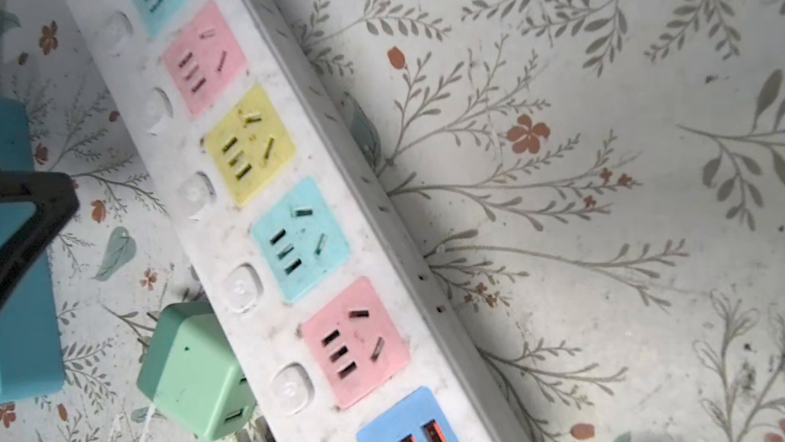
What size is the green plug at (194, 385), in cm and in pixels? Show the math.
Actual size ≈ 5.5 cm
Edge pixels: (159, 314), (220, 438)
Size in the image = √((220 - 159)² + (438 - 314)²) = 138 px
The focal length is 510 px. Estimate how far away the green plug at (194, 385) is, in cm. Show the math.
Distance = focal length · actual size / size in the image = 510 · 5.5 / 138 = 20.3 cm
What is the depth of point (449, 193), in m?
0.203
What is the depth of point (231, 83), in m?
0.203
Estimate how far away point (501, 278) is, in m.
0.195
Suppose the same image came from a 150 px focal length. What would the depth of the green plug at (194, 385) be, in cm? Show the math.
Distance = focal length · actual size / size in the image = 150 · 5.5 / 138 = 6.0 cm
